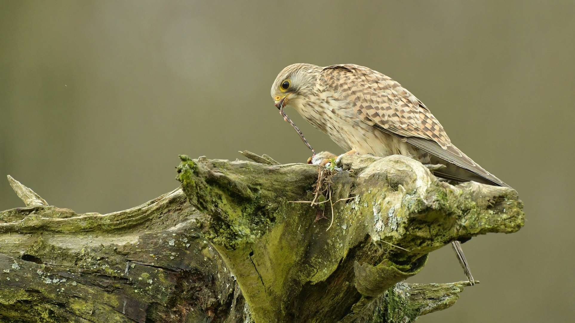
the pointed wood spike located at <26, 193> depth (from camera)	69 cm
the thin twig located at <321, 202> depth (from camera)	57 cm
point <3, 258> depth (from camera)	59 cm
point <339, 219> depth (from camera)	56 cm
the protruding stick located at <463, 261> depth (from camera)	69 cm
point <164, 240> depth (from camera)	61 cm
